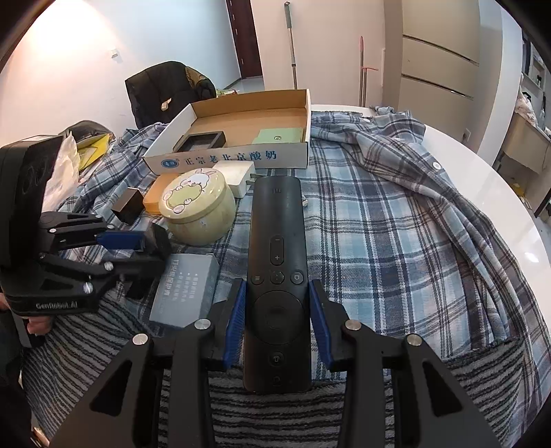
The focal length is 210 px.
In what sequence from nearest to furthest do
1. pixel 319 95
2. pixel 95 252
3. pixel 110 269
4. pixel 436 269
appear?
pixel 110 269 < pixel 436 269 < pixel 95 252 < pixel 319 95

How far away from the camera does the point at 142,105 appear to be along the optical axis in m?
1.093

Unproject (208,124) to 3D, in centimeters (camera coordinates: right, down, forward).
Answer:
(-12.7, -20.5, 36.0)

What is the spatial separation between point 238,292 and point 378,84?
1745 millimetres

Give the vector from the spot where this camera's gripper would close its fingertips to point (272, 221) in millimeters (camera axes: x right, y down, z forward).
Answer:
(-3, -42, 11)

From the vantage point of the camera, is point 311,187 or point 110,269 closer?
point 110,269

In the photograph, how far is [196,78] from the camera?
1.126 meters

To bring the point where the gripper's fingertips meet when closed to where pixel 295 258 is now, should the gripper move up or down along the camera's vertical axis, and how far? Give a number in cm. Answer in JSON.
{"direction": "up", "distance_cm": 1.9}

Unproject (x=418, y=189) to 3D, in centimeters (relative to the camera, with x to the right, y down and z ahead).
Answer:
(15.6, -4.4, 18.8)

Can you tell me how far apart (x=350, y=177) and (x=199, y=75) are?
148.9 cm

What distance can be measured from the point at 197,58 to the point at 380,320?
3.442 meters

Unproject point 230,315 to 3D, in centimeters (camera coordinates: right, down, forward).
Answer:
(-1.9, 3.7, 8.6)

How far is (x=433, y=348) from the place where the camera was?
0.110 m

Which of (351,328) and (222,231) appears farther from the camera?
(222,231)

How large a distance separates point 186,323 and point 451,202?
270mm

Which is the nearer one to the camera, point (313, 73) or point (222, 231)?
point (222, 231)

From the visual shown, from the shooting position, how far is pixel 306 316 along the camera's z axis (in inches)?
4.31

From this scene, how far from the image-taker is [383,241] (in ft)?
0.585

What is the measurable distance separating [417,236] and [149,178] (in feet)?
1.209

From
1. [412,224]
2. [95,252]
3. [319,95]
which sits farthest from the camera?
[319,95]

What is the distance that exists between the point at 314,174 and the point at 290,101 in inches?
7.69

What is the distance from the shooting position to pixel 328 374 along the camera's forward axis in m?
0.119

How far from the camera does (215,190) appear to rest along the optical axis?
0.582ft

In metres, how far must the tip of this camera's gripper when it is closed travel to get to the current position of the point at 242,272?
0.056

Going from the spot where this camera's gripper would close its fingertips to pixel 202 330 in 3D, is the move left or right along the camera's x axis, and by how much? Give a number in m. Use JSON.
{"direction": "left", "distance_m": 0.030}

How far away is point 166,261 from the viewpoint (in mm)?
163

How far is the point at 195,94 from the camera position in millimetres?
1183
